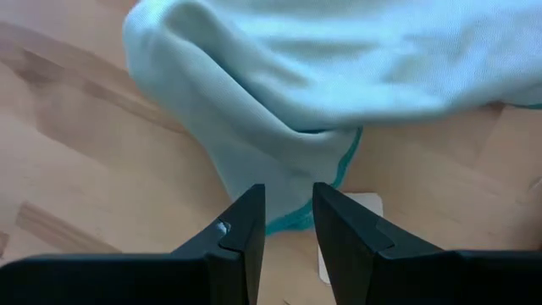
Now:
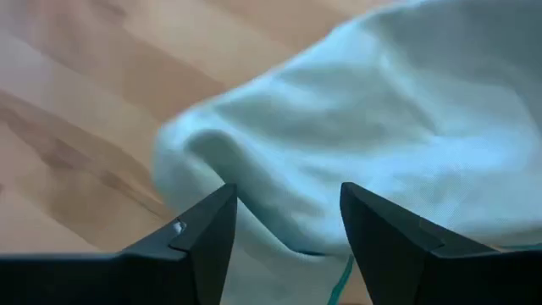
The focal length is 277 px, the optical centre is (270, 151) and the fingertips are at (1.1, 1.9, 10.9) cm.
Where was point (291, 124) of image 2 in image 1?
out of view
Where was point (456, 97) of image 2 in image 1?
out of view
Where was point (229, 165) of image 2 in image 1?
[213, 42]
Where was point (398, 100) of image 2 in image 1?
out of view
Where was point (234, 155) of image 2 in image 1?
[214, 30]
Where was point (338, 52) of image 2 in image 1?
out of view
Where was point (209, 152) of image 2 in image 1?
[190, 29]
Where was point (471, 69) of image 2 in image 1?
out of view
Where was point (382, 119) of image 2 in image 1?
out of view
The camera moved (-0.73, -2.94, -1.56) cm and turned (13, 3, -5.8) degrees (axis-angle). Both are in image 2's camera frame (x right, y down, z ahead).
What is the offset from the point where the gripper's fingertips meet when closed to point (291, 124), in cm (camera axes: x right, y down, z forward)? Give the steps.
Same point in image 1: out of view, so can't triangulate
Estimated depth ≈ 15.1 cm
Right of the camera = (x − centre x) × depth ÷ focal length = (291 − 270) × 15.1 ÷ 277 = 1.1 cm
Down from the camera = (y − centre y) × depth ÷ focal length = (124 − 151) × 15.1 ÷ 277 = -1.5 cm
From the fingertips = (right, down, depth) − fingertips = (1.1, -1.5, 15.1) − (1.1, 1.9, 10.9) = (0.0, -3.4, 4.2) cm
Would closing now pinch that exact spot? no
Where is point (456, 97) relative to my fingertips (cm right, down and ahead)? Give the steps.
Same point in image 1: out of view, so can't triangulate
Estimated depth ≈ 16.0 cm
Right of the camera ≈ 10.9 cm
Down from the camera ≈ -3.2 cm
From the fingertips = (right, down, depth) − fingertips = (10.9, -3.2, 16.0) − (1.1, 1.9, 10.9) = (9.8, -5.1, 5.1) cm
Would closing now pinch that exact spot? no
